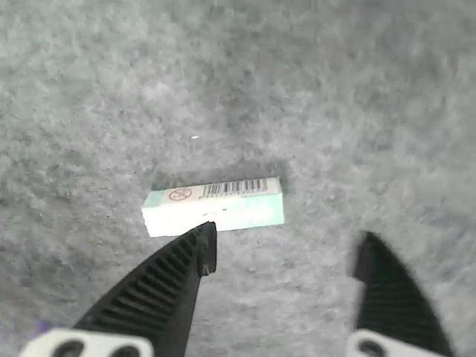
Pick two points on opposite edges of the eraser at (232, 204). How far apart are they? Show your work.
Real size ≈ 6.0 cm
Endpoints: (142, 214), (282, 200)
Size in pixels = √((282 − 142)² + (214 − 200)²) = 141 px
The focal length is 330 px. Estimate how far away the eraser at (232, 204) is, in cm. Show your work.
Distance = focal length × real size / size in pixels = 330 × 6.0 / 141 = 14.0 cm
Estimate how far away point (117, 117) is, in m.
0.140
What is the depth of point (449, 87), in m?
0.137
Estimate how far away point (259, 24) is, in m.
0.127
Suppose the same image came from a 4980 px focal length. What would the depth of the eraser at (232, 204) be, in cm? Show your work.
Distance = focal length × real size / size in pixels = 4980 × 6.0 / 141 = 211.9 cm
